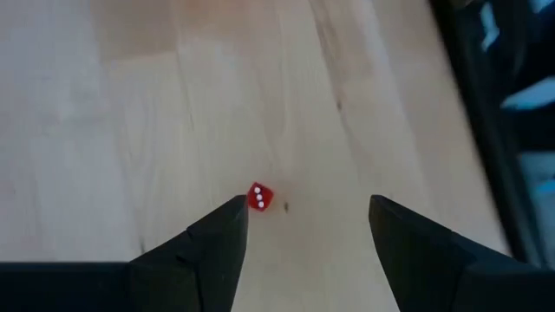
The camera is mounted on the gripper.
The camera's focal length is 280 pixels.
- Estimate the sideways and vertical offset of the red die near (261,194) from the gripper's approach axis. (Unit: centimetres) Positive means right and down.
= (-2.3, 3.4)
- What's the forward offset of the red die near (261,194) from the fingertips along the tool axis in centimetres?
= 7.7
